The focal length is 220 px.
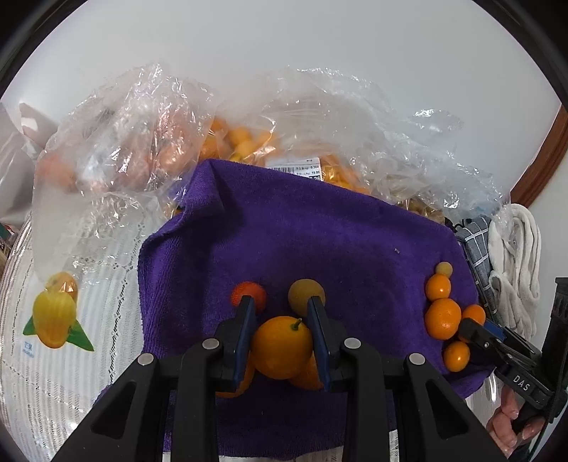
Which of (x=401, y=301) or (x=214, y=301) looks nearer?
(x=214, y=301)

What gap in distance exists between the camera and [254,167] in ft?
0.60

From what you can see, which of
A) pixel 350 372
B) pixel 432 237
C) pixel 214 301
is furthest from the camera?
pixel 432 237

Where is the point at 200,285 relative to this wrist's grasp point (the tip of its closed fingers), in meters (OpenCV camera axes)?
(-0.055, -0.008, 0.010)

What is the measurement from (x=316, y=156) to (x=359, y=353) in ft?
0.64

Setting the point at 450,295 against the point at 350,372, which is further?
the point at 450,295

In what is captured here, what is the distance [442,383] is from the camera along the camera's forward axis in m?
0.05

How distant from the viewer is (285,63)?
183mm

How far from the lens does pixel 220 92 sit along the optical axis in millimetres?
201

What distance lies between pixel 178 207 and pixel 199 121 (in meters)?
0.09

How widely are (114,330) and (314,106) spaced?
26.2 cm

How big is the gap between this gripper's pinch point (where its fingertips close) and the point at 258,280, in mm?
36

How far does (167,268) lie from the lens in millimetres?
114

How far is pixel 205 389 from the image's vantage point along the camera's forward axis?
5.4 centimetres

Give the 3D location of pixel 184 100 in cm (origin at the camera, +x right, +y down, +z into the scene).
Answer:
(-9.0, -13.7, 15.8)

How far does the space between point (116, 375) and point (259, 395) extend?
9.8 cm

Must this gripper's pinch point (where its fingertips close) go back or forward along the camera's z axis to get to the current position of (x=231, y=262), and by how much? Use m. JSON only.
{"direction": "forward", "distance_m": 0.034}

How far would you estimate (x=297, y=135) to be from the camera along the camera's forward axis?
0.19m

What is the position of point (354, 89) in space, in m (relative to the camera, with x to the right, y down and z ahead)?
(0.083, -0.177, 0.189)

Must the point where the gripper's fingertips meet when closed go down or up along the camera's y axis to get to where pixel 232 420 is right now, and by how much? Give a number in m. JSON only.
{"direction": "down", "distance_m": 0.071}

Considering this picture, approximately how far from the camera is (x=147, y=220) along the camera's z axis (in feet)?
0.55

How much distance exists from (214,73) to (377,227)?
0.26 m

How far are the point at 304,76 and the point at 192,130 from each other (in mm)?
135

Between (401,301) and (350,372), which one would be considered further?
(401,301)

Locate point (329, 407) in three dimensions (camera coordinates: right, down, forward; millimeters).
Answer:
(34, 112, 119)

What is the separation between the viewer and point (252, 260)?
0.559 ft

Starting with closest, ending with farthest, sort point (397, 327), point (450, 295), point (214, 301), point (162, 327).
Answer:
point (162, 327) → point (214, 301) → point (397, 327) → point (450, 295)
